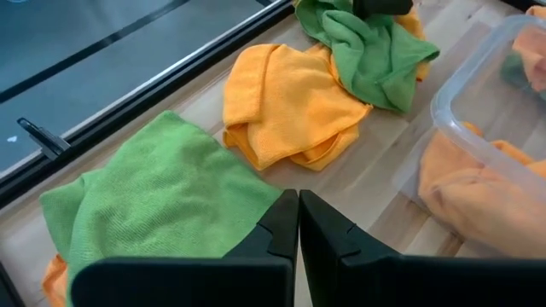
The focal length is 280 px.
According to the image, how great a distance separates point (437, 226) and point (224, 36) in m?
0.404

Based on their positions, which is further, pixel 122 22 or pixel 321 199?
pixel 122 22

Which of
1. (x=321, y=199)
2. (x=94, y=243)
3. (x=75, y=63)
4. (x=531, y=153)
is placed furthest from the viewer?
(x=75, y=63)

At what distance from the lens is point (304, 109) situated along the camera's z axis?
358mm

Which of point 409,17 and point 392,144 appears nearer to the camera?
point 392,144

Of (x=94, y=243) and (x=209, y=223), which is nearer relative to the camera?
(x=94, y=243)

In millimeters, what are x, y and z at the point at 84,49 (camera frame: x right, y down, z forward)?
(-1128, -636, 1623)

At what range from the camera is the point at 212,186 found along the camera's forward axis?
0.322 metres

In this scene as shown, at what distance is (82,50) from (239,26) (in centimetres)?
163.6

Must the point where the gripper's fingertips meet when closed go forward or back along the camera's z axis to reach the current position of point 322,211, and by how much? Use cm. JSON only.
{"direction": "back", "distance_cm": 2.7}

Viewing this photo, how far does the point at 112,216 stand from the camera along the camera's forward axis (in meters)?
0.250

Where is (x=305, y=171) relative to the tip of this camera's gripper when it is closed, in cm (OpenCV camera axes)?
(2.9, 0.1, 24.1)

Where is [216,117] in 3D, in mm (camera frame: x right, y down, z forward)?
(-81, -54, 384)

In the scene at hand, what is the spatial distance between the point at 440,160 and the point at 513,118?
0.531 ft

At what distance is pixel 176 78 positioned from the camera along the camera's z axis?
1.300 ft

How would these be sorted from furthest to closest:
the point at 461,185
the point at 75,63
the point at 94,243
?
the point at 75,63, the point at 461,185, the point at 94,243

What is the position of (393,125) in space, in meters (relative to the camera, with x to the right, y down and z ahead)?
(0.167, -0.043, 0.388)

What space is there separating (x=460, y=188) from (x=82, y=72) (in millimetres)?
1866

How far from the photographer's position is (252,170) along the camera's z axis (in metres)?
0.347

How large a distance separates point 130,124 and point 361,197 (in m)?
0.317

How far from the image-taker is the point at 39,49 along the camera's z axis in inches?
63.49

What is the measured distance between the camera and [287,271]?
0.034 meters

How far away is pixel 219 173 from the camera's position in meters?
0.335

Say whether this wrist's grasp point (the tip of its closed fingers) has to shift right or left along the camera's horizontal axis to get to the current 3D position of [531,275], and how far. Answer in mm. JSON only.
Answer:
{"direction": "right", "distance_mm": 23}

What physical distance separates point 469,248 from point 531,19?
24.7cm

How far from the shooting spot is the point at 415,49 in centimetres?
37.4

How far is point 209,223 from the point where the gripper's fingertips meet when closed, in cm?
20.4
